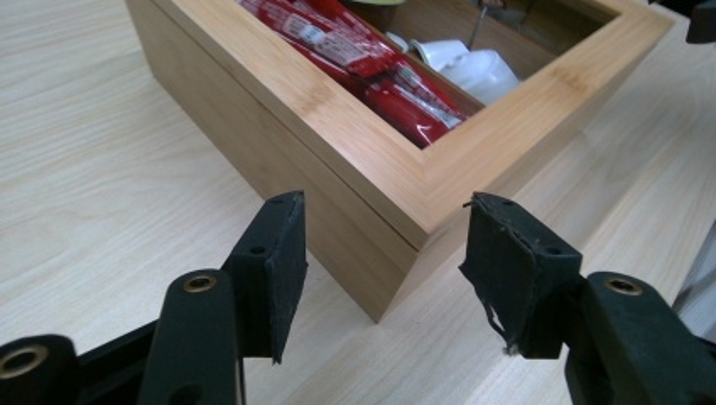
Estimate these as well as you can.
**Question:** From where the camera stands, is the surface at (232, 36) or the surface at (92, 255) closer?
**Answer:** surface at (232, 36)

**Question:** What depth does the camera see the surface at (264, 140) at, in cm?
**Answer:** 16.3

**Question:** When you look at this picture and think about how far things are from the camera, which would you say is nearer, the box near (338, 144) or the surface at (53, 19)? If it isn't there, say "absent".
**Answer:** box near (338, 144)

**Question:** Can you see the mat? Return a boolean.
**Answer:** false

